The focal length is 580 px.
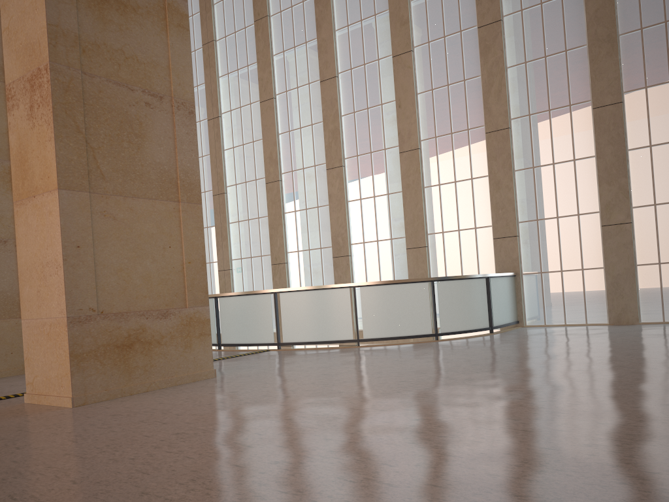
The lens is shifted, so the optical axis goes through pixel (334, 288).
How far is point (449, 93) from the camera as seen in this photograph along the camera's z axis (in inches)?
786

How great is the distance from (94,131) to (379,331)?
8.93 meters

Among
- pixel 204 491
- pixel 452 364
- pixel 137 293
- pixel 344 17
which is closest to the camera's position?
pixel 204 491

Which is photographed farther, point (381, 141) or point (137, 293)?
point (381, 141)

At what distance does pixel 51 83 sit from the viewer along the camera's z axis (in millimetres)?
9330

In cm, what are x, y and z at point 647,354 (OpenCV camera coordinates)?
(571, 120, 1055)

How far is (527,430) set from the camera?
5.86 meters

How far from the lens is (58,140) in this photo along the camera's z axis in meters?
9.36

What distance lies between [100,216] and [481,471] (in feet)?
25.8

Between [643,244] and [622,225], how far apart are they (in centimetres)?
77

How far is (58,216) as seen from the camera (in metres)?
9.32

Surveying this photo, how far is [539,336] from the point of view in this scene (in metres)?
15.1

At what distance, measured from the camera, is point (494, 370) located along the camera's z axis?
10.00m

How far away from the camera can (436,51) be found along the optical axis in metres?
20.2

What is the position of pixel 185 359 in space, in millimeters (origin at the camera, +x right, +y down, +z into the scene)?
(-2873, 1357, 11174)

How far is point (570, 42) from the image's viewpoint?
1761 centimetres

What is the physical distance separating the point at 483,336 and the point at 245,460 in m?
11.9

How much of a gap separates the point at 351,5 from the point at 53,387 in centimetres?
1851

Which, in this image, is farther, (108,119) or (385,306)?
(385,306)

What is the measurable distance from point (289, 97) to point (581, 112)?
38.5ft

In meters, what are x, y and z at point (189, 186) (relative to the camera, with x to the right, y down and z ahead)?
(-2.89, -2.04, 11.51)

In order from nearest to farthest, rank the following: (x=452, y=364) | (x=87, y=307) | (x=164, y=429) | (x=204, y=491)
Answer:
(x=204, y=491) → (x=164, y=429) → (x=87, y=307) → (x=452, y=364)

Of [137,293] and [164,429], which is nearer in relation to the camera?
[164,429]
